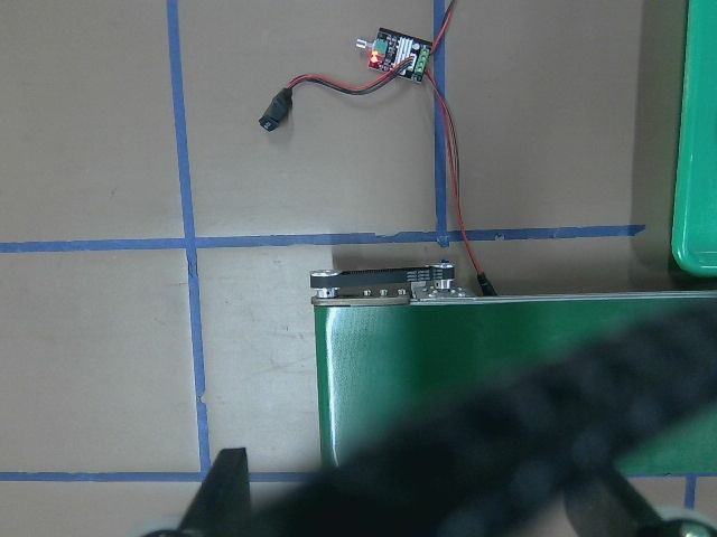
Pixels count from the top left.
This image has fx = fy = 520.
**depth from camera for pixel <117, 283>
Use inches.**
The camera is 19.9 inches from pixel <117, 283>.

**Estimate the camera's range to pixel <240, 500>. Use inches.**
5.4 inches.

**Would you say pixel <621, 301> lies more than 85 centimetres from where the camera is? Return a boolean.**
False

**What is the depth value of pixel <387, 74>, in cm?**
That's 46.3 centimetres.

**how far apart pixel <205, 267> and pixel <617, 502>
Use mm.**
441 millimetres

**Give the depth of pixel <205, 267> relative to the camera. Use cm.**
About 50.0 centimetres from the camera.

